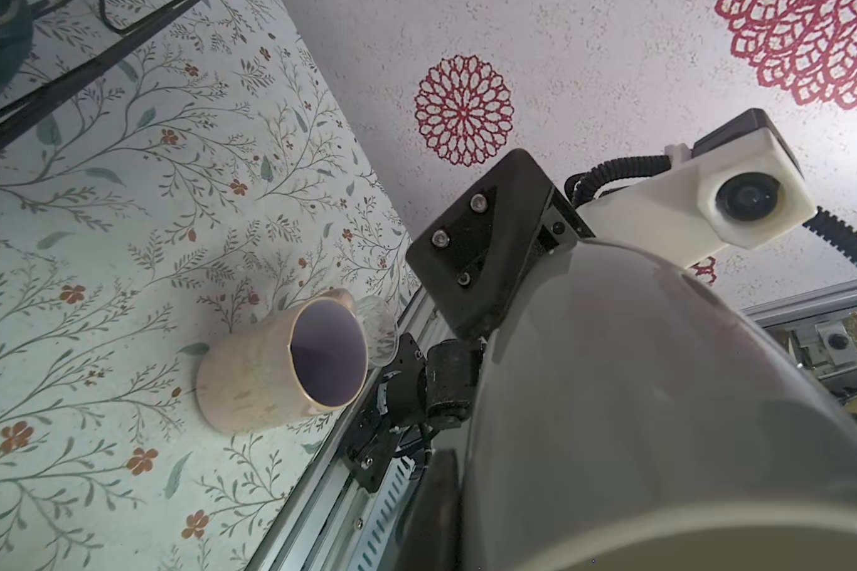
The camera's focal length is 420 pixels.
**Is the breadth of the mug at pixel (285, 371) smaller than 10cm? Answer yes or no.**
yes

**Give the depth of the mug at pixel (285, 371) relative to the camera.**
Roughly 30.6cm.

